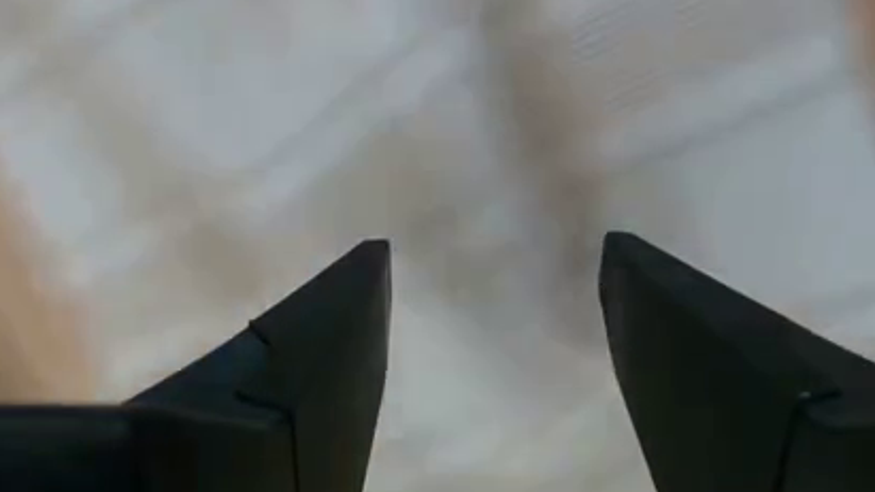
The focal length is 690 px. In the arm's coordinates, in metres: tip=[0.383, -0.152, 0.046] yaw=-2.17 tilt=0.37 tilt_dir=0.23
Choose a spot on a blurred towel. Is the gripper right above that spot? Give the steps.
Blurred towel: pixel (392, 35)
Where the gripper would land: (544, 214)
Error right in the picture ≈ -0.035 m
Error up in the picture ≈ 0.040 m
Picture right, in the arm's axes = (cos(yaw), sin(yaw)) = (cos(-2.17), sin(-2.17)) = (-0.564, -0.826)
Picture up, in the arm's axes = (-sin(yaw), cos(yaw)) = (0.826, -0.564)
Move = error right · picture right + error up · picture up = -0.035 · (-0.564, -0.826) + 0.040 · (0.826, -0.564) = (0.053, 0.006) m
Goal = tip + move = (0.383, -0.152) + (0.053, 0.006) = (0.436, -0.146) m
Length of the move = √(0.053² + 0.006²) = 0.053 m
Lined up (within 0.02 m)? 0.053 ≥ 0.02, so no
